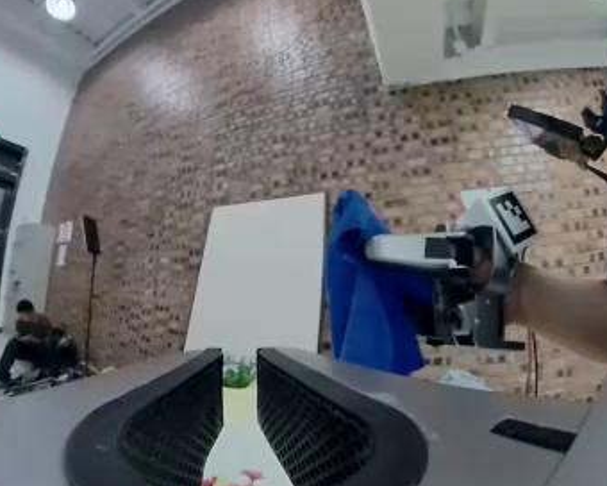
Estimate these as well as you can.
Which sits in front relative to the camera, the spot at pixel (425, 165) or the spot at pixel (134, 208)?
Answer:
The spot at pixel (425, 165).
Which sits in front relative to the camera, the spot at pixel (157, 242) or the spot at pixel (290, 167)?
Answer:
The spot at pixel (290, 167).
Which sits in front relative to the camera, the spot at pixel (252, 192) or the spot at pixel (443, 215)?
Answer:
The spot at pixel (443, 215).
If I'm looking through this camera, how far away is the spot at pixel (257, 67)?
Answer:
2.18 m.
